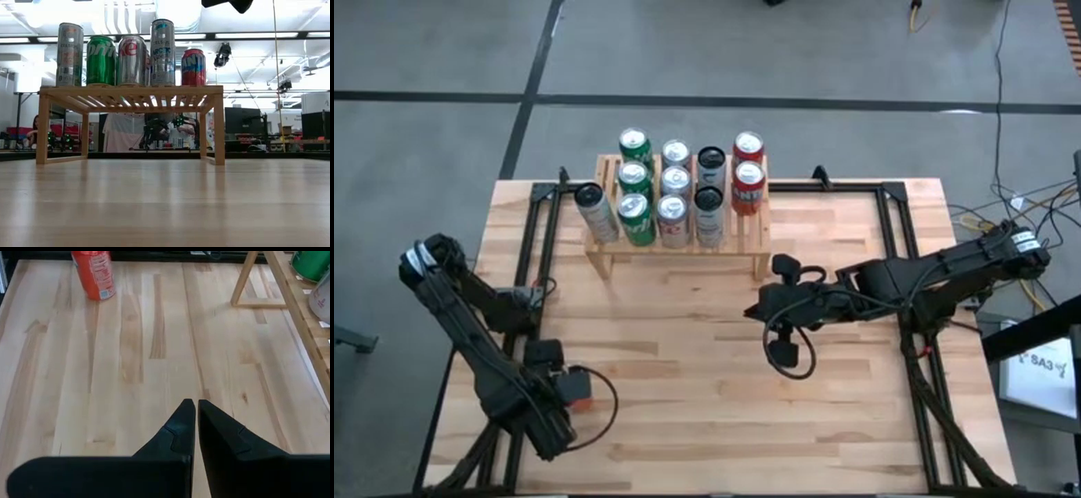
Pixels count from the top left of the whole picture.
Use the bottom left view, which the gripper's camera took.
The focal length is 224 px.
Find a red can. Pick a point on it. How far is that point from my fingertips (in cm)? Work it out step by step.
Where the fingertips would meet: at (201, 410), depth ~ 10.9 cm
Red can: at (95, 273), depth ~ 39.7 cm
Forward = object depth - fingertip depth = 39.7 - 10.9 = 28.8 cm
Right of the fingertips ~ -16.1 cm
Down from the fingertips ~ -19.6 cm
Straight-line distance = sqrt(forward**2 + right**2 + down**2) = sqrt(28.8**2 + (-16.1)**2 + (-19.6)**2) = 38.4 cm
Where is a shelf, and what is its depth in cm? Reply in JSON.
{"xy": [315, 340], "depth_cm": 24.2}
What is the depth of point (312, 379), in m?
0.413
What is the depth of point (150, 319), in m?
0.448
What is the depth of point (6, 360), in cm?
37.5
